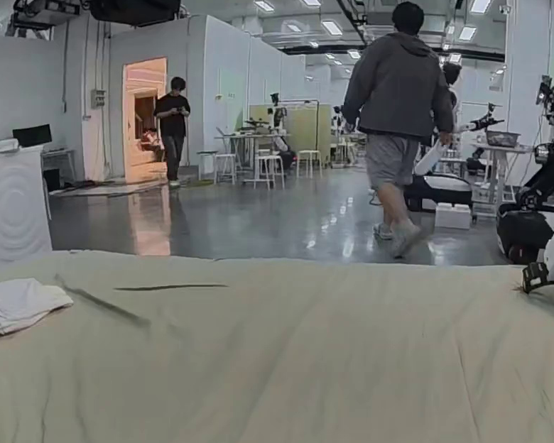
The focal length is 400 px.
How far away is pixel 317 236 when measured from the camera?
3.167m

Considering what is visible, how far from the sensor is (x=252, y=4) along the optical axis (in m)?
7.276

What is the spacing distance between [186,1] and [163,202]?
4.308 metres

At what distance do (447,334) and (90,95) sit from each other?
7.817 metres

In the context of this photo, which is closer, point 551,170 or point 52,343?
point 52,343

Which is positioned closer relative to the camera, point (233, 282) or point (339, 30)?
point (233, 282)

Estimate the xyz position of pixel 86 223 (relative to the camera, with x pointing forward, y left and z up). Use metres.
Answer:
(4.315, 2.153, 0.033)

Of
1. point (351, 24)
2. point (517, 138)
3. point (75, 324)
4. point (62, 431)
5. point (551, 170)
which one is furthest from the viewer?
point (351, 24)

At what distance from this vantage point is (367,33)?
7.014 m

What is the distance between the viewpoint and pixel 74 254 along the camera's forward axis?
1229 mm

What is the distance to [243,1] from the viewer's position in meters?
7.219

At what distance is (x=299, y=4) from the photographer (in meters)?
7.130

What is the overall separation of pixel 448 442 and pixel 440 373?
13.9 cm

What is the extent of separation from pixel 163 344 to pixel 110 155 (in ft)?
24.851

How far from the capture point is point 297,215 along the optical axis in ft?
12.773

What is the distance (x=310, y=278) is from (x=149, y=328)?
360mm

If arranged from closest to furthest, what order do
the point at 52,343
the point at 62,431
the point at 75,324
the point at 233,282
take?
the point at 62,431
the point at 52,343
the point at 75,324
the point at 233,282

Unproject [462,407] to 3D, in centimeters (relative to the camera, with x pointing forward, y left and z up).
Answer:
(41.0, -21.4, -22.3)

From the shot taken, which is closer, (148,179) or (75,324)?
(75,324)

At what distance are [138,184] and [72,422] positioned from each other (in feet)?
20.910

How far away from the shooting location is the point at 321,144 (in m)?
6.827

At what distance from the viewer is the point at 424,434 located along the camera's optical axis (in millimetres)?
377

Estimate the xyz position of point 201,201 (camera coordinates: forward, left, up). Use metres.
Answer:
(4.823, 0.905, 0.241)
